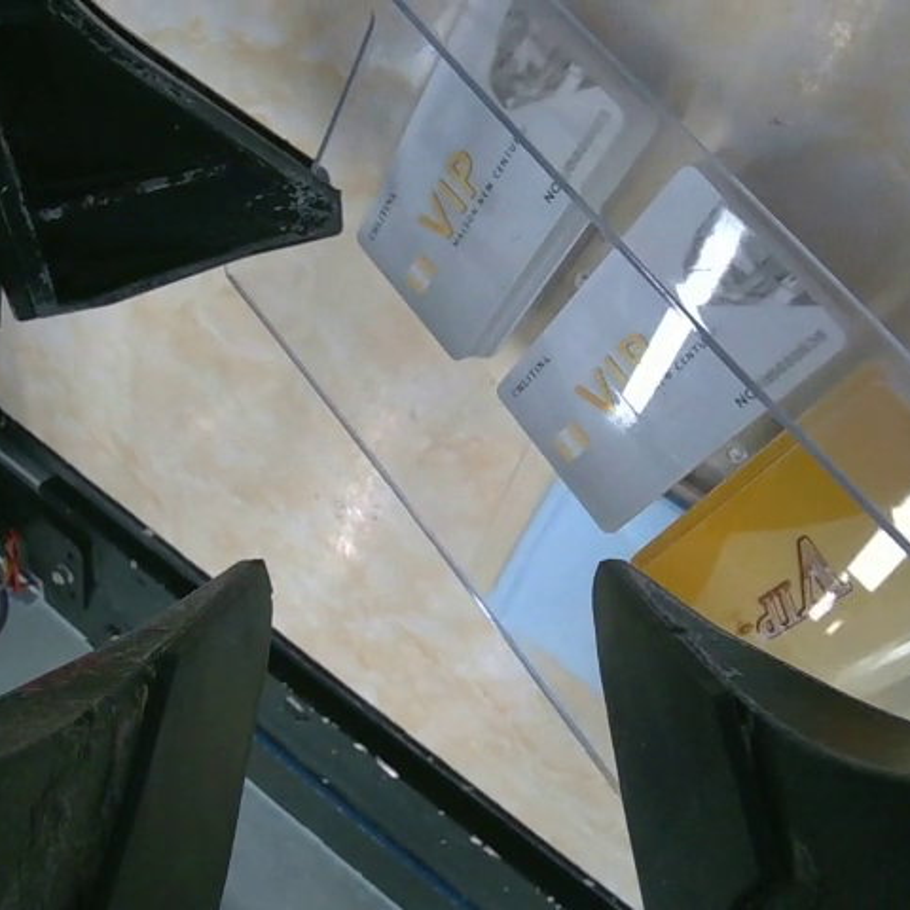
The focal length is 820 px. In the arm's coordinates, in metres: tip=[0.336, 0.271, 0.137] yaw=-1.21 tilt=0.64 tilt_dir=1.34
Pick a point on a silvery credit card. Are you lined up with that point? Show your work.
Silvery credit card: pixel (628, 402)
Where the gripper would land, going straight down: (619, 391)
Error right in the image ~ 0.003 m
Error up in the image ~ -0.002 m
Image right, in the arm's axes = (cos(yaw), sin(yaw)) = (cos(-1.21), sin(-1.21)) = (0.353, -0.936)
Image up, in the arm's axes = (-sin(yaw), cos(yaw)) = (0.936, 0.353)
Move = error right * image right + error up * image up = 0.003 * (0.353, -0.936) + (-0.002) * (0.936, 0.353) = (-0.001, -0.004) m
New position = tip + move = (0.336, 0.271) + (-0.001, -0.004) = (0.335, 0.267) m
Length of the move = sqrt((-0.001)**2 + (-0.004)**2) = 0.004 m
Lined up (within 0.02 m)? 0.004 < 0.02, so yes
